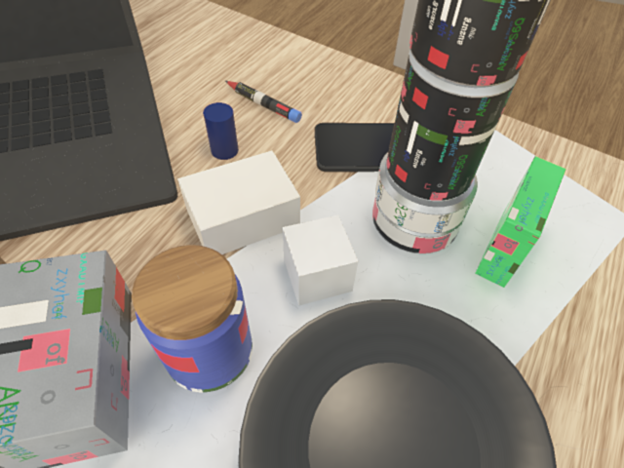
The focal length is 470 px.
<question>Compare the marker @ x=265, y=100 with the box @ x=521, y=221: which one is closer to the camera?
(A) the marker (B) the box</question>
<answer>(B) the box</answer>
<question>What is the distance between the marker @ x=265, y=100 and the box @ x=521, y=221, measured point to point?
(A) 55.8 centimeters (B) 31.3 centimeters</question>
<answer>(B) 31.3 centimeters</answer>
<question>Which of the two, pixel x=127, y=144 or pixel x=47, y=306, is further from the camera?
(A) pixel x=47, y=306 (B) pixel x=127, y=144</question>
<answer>(B) pixel x=127, y=144</answer>
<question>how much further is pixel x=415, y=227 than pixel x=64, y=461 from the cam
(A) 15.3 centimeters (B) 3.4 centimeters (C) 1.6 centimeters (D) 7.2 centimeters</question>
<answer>(D) 7.2 centimeters</answer>
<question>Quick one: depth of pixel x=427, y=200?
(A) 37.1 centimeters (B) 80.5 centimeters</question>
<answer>(A) 37.1 centimeters</answer>
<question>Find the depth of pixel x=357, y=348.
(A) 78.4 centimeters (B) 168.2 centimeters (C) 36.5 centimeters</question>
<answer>(C) 36.5 centimeters</answer>
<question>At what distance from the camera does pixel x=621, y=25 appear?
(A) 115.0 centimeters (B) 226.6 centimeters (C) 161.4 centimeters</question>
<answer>(B) 226.6 centimeters</answer>
